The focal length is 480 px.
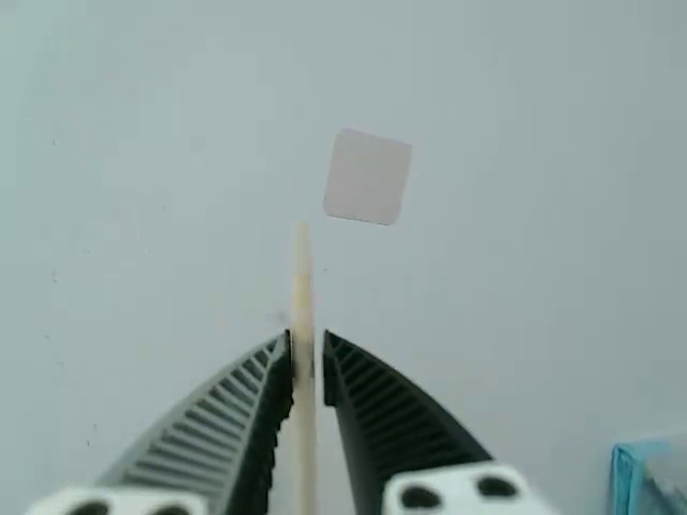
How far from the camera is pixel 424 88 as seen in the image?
33.9cm

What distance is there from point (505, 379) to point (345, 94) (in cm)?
27.7

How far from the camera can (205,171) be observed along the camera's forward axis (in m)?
0.299

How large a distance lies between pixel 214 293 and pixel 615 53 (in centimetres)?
36.2

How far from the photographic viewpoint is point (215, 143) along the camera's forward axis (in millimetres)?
298

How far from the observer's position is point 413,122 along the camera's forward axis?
1.121 ft

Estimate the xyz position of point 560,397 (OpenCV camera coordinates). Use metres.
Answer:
(0.205, 0.130, 0.456)

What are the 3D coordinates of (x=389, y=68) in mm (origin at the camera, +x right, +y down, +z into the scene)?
(31, -128, 327)

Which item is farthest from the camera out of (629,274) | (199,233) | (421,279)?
(629,274)

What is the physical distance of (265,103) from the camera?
30.3 centimetres

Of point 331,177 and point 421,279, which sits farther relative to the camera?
point 421,279

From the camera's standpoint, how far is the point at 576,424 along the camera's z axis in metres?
0.473

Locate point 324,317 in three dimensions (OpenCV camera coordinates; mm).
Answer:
(-13, 42, 352)

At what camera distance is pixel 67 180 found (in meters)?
0.274

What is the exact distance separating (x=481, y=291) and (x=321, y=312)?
137mm

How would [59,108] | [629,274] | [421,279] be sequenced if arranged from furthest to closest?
[629,274] → [421,279] → [59,108]

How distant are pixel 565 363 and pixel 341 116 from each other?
0.307 metres

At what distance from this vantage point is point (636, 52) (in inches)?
15.52

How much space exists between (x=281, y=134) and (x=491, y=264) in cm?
19.8

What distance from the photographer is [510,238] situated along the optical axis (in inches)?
15.53

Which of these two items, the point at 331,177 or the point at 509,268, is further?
the point at 509,268

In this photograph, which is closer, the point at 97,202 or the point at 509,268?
the point at 97,202

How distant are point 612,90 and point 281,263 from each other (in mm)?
302
